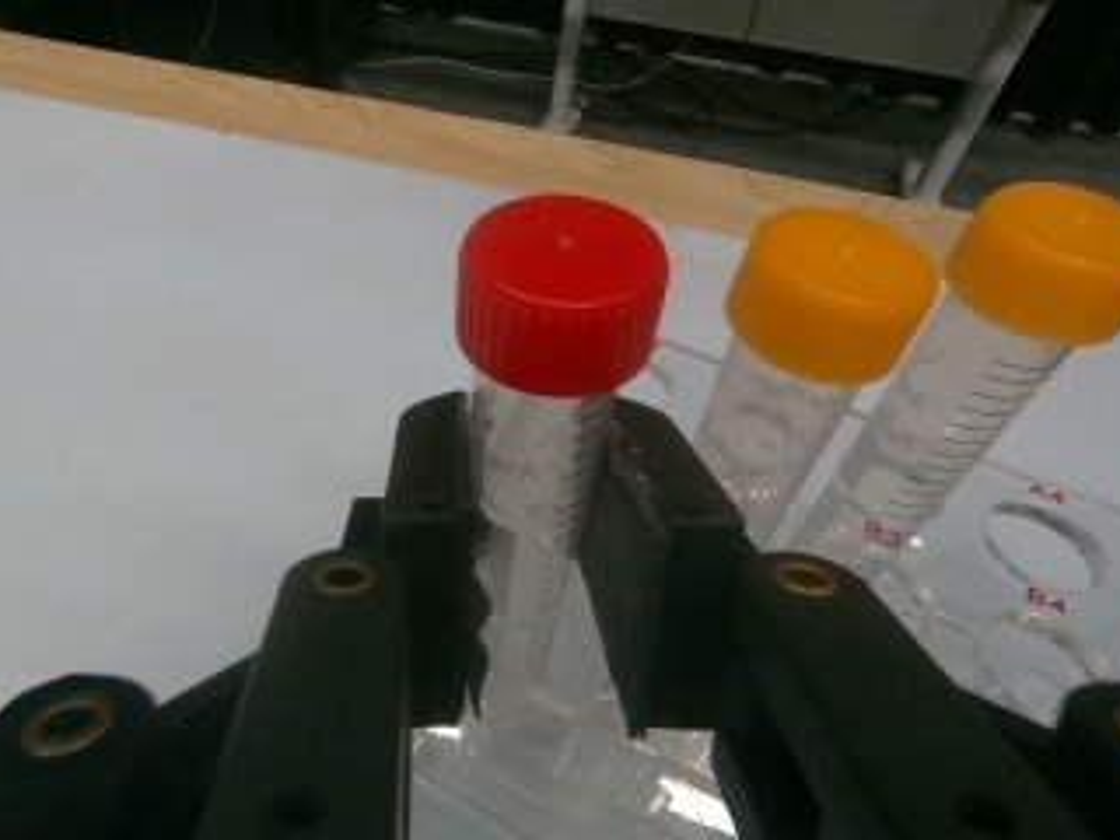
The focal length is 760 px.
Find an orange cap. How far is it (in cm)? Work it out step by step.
Position in the image: (834, 281)
Opposite edges: (745, 253), (908, 335)
Span in the image = √((908 − 745)² + (335 − 253)²) = 182 px
True span ≈ 1.9 cm
Distance from the camera = focal length × true span / span in the image = 760 × 1.9 / 182 = 7.9 cm
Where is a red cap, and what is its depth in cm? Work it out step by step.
Position in the image: (561, 295)
Opposite edges: (460, 295), (663, 295)
Span in the image = 663 − 460 = 203 px
True span ≈ 1.8 cm
Distance from the camera = focal length × true span / span in the image = 760 × 1.8 / 203 = 6.7 cm
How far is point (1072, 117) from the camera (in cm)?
172.6
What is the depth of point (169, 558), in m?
0.192
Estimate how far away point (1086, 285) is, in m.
0.087
